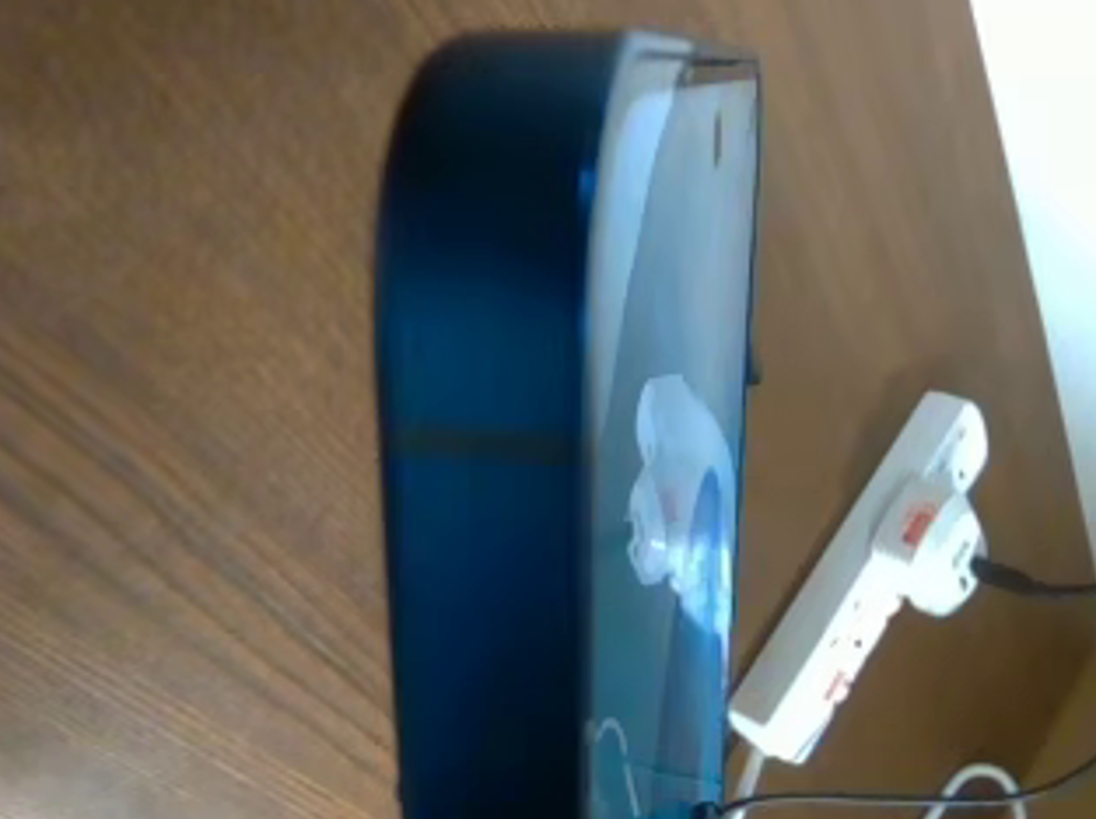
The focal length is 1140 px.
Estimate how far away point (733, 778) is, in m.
0.56
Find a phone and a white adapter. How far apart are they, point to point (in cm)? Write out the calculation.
Phone: pixel (572, 183), depth: about 4.8 cm
White adapter: pixel (905, 544), depth: about 54.4 cm
Gap across the image: about 15.2 cm
Depth gap = 54.4 - 4.8 = 49.6 cm
Straight-line distance = sqrt(gap across the image^2 + depth gap^2) = sqrt(15.2^2 + 49.6^2) = 51.9 cm
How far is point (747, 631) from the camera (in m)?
0.54
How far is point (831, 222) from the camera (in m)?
0.49
